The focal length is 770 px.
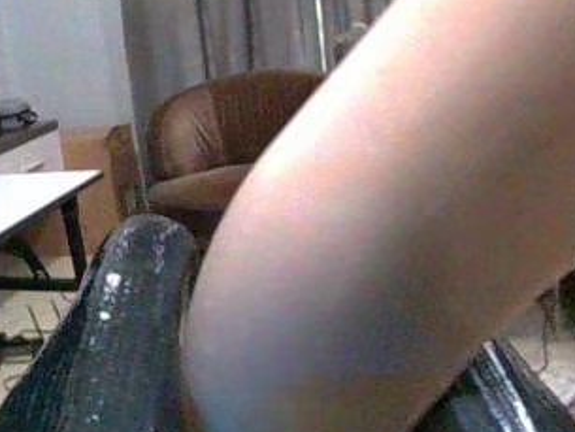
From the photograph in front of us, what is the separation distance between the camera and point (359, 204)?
59 mm

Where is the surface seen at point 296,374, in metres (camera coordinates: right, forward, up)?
(0.001, 0.062, -0.012)

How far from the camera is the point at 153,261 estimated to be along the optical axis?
0.08 metres

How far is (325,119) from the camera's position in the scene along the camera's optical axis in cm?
6.1

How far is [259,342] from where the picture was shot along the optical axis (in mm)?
62

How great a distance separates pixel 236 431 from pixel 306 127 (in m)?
0.03

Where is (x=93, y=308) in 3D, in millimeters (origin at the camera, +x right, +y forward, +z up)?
(-18, 69, -8)

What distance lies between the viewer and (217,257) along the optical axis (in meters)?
0.07

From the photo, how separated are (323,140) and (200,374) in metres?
0.02

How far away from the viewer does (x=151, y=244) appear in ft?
0.26

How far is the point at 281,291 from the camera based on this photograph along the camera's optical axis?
0.06 metres

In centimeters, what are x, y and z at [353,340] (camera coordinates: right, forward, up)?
(0.5, 6.0, -1.0)

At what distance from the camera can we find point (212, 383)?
0.211 feet

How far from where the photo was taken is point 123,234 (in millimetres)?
82
